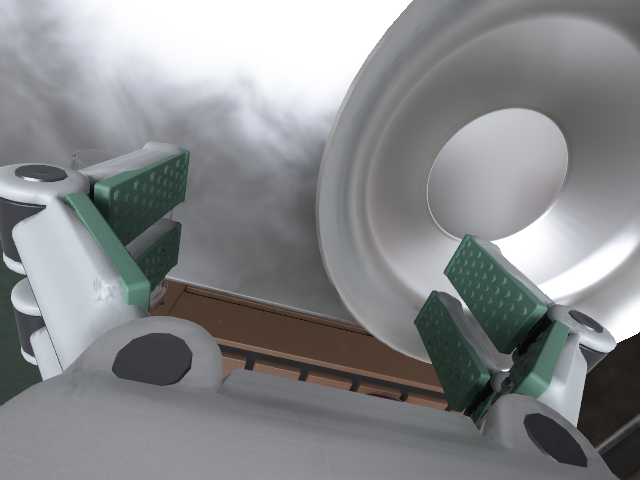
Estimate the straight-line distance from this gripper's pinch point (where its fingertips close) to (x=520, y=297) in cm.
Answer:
7.3

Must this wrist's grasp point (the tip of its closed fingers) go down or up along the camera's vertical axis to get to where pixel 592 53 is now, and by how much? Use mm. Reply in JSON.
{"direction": "up", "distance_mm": 103}

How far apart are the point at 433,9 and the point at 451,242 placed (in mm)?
146

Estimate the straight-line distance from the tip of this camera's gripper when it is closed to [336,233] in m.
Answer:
0.051

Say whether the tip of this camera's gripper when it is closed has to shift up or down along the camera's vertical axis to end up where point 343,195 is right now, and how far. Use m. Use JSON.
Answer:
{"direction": "up", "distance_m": 0.030}

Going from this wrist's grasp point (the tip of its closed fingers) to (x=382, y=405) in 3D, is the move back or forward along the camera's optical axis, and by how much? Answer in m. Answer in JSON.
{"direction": "back", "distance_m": 0.084}

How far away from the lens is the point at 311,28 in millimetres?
170

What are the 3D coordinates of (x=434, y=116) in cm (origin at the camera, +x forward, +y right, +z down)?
(17.9, 6.8, -7.3)

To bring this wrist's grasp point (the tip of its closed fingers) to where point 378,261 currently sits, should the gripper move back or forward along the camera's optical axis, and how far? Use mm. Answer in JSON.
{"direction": "forward", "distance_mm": 86}

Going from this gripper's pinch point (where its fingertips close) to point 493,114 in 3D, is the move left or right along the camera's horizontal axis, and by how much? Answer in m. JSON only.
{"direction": "right", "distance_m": 0.106}

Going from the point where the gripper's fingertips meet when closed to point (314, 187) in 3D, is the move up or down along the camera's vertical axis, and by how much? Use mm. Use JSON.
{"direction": "up", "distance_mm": 40}

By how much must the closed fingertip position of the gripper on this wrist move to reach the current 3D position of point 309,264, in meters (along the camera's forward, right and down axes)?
(0.113, -0.008, 0.016)

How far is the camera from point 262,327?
407 mm

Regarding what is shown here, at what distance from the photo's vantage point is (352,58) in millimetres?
177

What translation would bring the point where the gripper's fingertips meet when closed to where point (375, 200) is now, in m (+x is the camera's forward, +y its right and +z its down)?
(0.069, 0.037, -0.029)

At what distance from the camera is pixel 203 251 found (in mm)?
237

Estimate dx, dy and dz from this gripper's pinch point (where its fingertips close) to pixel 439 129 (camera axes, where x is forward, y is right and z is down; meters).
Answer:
(0.056, 0.074, -0.071)

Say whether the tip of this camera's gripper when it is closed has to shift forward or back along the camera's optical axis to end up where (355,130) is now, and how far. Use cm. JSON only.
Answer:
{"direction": "forward", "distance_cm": 3.0}

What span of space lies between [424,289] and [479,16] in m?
0.167

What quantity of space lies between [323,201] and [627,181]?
0.652 ft
